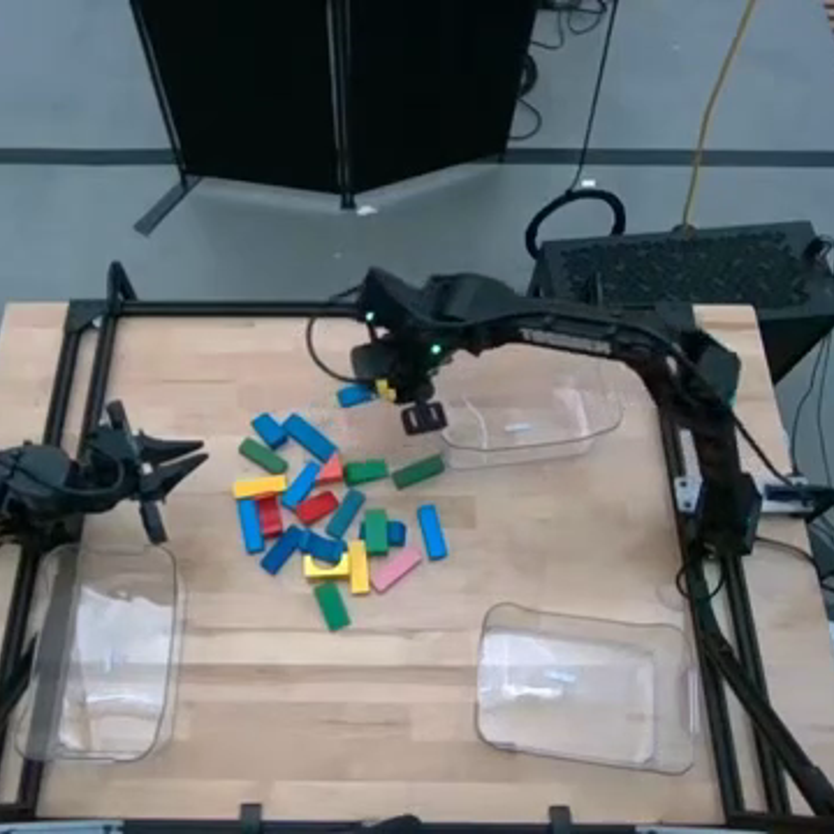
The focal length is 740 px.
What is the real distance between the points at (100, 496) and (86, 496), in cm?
1.5
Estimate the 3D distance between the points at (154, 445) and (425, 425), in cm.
33.1
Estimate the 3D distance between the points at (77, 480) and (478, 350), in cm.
48.4
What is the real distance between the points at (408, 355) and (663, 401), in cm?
29.2
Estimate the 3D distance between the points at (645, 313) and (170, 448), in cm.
56.3
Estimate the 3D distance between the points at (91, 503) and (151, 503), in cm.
7.5
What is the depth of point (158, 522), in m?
0.841
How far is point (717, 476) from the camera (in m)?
0.846
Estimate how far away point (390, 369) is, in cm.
88.7
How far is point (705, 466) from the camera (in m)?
0.839
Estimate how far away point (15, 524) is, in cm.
89.4
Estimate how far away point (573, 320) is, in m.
0.730
